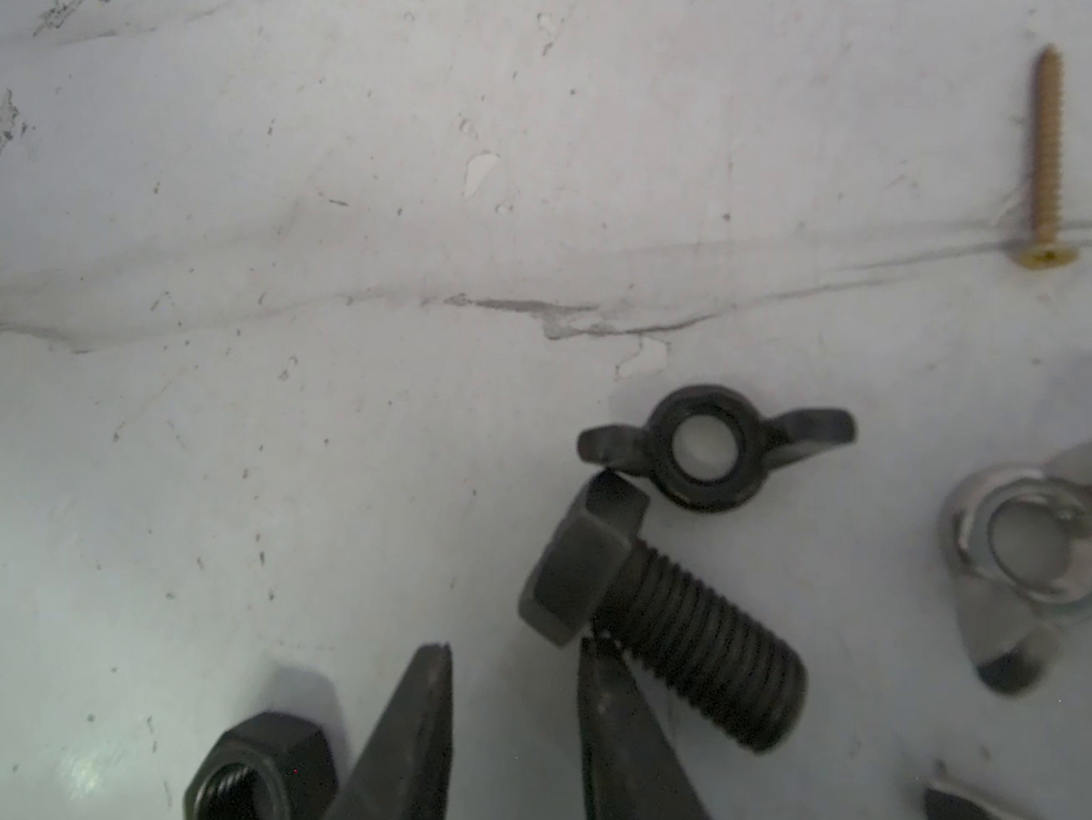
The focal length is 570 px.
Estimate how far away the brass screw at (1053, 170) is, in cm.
9.9
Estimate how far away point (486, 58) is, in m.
0.14
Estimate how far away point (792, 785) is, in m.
0.09
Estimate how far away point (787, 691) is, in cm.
8.1
